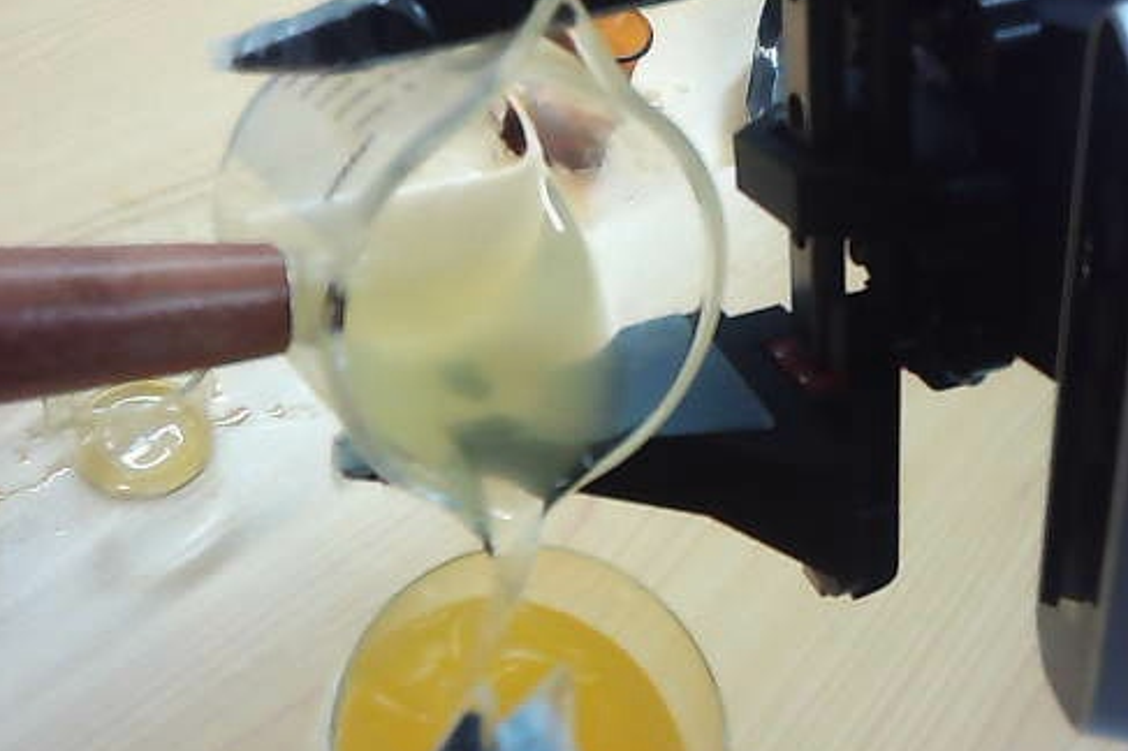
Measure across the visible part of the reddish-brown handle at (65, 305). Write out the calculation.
Physical size: about 1.6 cm
Edge pixels: (64, 250), (69, 391)
Size in the image = sqrt((69 - 64)^2 + (391 - 250)^2) = 141 px
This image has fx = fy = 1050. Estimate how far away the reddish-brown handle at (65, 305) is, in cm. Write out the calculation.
Distance = focal length * physical size / size in the image = 1050 * 1.6 / 141 = 11.9 cm
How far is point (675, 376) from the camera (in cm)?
15.5
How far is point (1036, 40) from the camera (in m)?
0.134
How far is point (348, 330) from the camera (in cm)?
13.1
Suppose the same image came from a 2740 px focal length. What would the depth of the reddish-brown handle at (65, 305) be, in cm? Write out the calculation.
Distance = focal length * physical size / size in the image = 2740 * 1.6 / 141 = 31.1 cm
